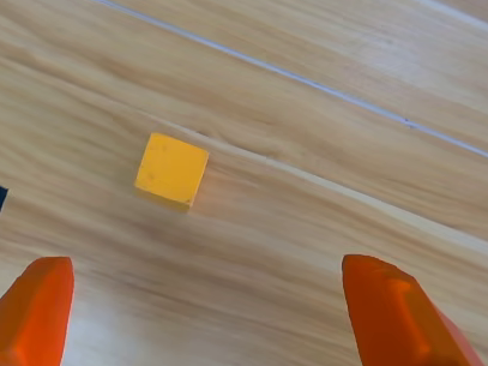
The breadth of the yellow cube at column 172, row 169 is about 4.0 centimeters.
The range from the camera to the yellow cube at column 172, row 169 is 30.6 centimeters.
